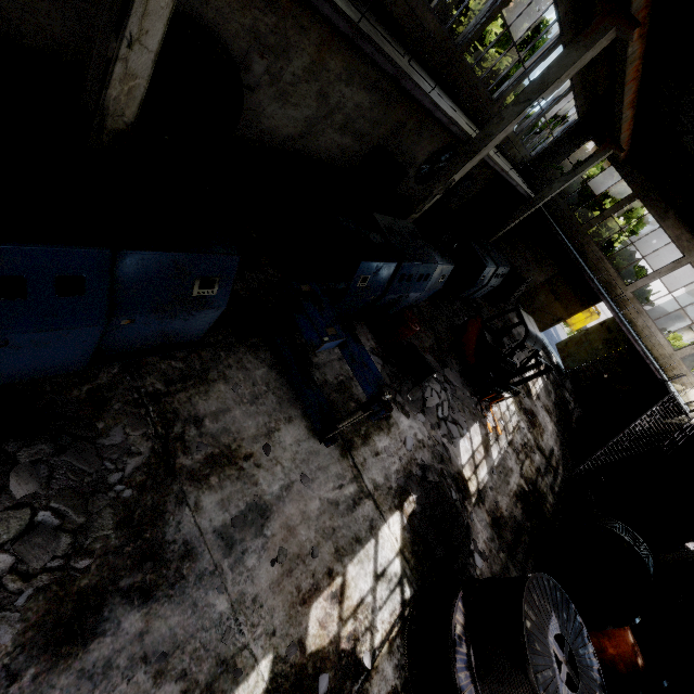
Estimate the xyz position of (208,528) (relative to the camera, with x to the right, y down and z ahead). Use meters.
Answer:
(-1.72, 2.26, 4.32)

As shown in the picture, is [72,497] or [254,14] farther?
[254,14]

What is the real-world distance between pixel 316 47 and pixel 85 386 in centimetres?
873

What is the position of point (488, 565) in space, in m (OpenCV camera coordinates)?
(3.08, 4.76, 7.56)

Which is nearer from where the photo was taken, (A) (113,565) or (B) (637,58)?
(A) (113,565)

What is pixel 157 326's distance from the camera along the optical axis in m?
4.43

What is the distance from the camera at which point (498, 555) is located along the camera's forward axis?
7961 mm

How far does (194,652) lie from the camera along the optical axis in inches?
144

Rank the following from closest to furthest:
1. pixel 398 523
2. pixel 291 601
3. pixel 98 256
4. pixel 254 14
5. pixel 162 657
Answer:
pixel 98 256 < pixel 162 657 < pixel 291 601 < pixel 398 523 < pixel 254 14

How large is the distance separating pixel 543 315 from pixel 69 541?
78.8ft

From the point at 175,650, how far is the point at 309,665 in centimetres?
172

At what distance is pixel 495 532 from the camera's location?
8312 millimetres

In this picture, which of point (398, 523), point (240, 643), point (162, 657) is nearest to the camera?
point (162, 657)

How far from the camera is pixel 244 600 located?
4.20 meters

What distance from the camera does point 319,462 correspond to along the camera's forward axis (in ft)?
19.4

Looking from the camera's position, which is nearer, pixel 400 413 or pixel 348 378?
pixel 348 378

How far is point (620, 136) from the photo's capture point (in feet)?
48.0

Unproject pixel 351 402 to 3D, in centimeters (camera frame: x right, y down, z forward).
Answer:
(10, 116, 720)

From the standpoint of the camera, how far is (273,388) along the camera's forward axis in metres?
6.05

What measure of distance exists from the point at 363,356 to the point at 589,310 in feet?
112

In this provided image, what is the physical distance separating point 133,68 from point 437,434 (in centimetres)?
865

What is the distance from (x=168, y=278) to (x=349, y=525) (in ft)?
15.1

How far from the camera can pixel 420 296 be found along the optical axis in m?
10.7
